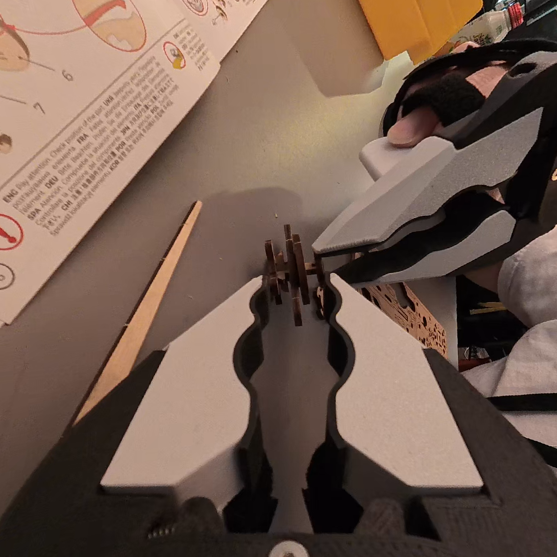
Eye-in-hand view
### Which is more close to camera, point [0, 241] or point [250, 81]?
point [0, 241]

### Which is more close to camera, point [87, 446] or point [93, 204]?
point [87, 446]

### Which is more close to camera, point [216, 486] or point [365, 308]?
point [216, 486]

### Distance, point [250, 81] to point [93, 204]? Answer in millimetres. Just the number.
132

